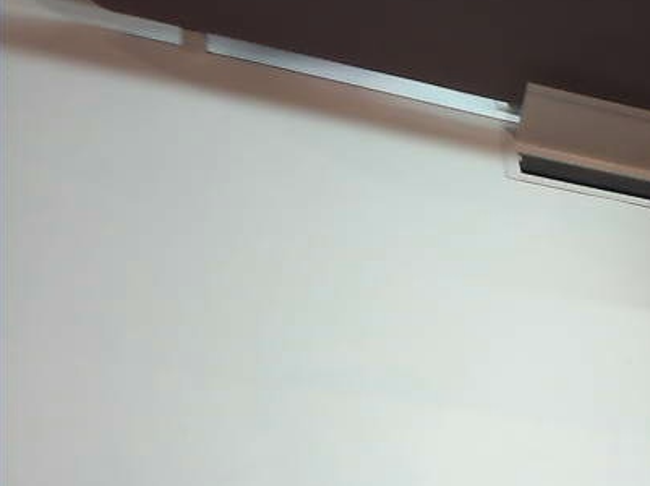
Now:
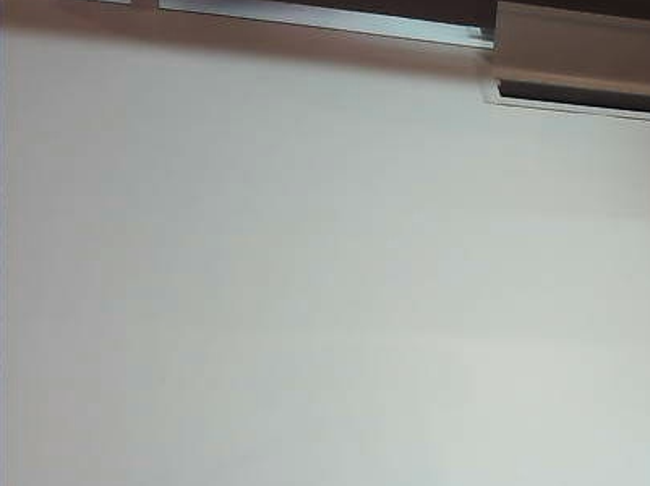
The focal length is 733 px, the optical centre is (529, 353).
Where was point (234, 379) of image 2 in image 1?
[250, 435]
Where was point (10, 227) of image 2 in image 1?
[51, 262]
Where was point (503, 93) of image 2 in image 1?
[523, 168]
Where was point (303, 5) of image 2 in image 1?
[344, 65]
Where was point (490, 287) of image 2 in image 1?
[495, 364]
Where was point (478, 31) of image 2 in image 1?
[506, 105]
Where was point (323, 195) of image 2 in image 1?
[347, 257]
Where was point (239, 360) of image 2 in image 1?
[255, 416]
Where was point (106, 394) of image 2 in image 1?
[129, 439]
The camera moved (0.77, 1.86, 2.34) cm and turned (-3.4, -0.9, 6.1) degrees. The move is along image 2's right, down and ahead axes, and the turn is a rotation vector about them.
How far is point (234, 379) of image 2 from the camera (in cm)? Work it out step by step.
Same point in image 1: (250, 435)
Lens distortion: small
Corrected for the turn = (250, 435) rotated by (3.4, 0.9, -6.1) degrees = (273, 419)
Shift in y = 419 - 379 = 40 px
Pixels from centre = 419 - 353 = 66 px
Depth = (focal length * move down - pixels from centre * move ahead) / shift = (733 * 1.86 - 66 * 2.34) / 40 = (1363.38 - 154.44) / 40 = 1208.94 / 40 = 30.2 cm
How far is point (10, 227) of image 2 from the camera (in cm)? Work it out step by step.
Same point in image 1: (51, 262)
Lens distortion: small
Corrected for the turn = (51, 262) rotated by (3.4, 0.9, -6.1) degrees = (55, 269)
Shift in x = 55 - 10 = 45 px
Pixels from centre = 55 - 529 = -474 px
Depth = (focal length * move right - pixels from centre * move ahead) / shift = (733 * 0.77 - (-474) * 2.34) / 45 = (564.41 - (-1109.16)) / 45 = 1673.57 / 45 = 37.2 cm
